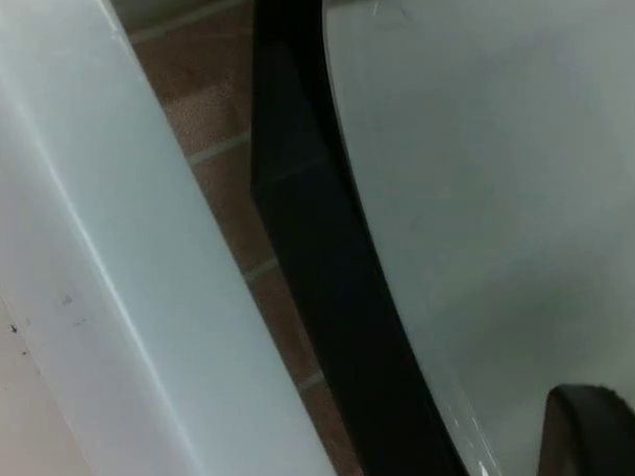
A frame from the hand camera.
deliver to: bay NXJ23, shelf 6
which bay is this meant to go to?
it's meant to go to bay NXJ23.
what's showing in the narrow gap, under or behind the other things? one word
bricks
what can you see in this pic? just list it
a white edge, reddish brick pattern, a black strip, a pale curved panel, a dark rounded thing in the corner
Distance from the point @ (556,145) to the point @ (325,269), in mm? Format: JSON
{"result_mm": 93}
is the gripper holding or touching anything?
i can't see it clearly holding anything, and it's hard to tell if it's touching something.
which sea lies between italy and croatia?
the adriatic sea
